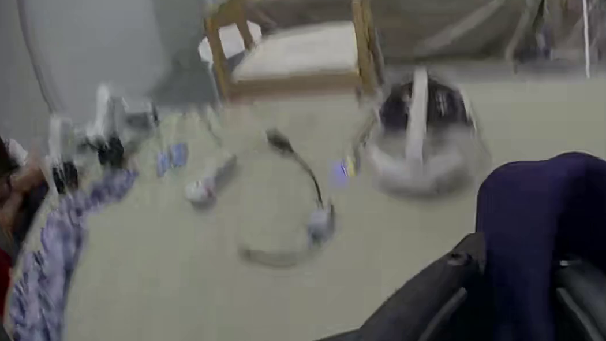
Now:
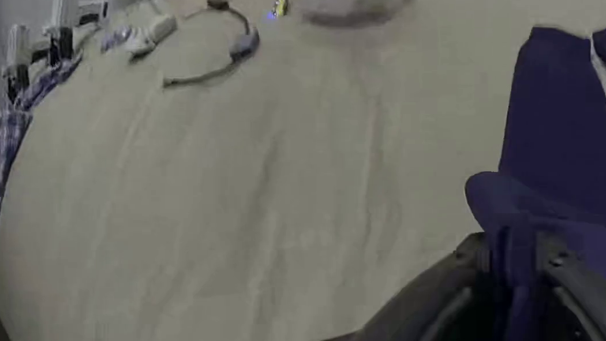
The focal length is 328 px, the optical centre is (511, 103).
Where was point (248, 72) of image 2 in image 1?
[329, 257]
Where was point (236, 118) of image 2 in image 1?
[332, 322]
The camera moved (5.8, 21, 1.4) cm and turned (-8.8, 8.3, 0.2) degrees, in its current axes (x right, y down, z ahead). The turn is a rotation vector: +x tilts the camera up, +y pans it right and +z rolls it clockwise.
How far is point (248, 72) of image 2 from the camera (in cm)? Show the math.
In image 1: (329, 257)
Lens distortion: too large to triangulate
Estimated depth ~ 35.9 cm
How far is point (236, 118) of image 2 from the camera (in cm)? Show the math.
In image 1: (332, 322)
Lens distortion: too large to triangulate
Estimated depth ~ 30.0 cm
